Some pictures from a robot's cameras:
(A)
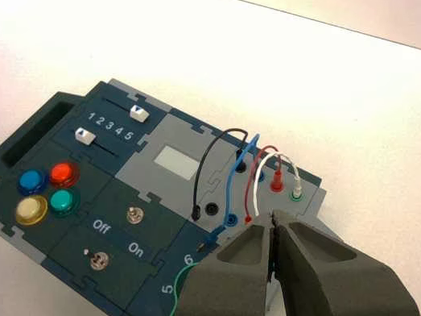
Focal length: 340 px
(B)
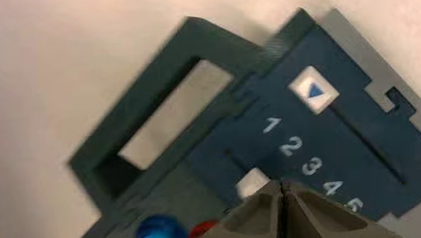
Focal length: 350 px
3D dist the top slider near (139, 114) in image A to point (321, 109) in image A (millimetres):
267
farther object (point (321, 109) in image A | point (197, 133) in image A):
point (321, 109) in image A
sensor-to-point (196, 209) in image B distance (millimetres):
198
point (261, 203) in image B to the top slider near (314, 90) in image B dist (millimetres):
76
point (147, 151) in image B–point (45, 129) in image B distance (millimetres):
93
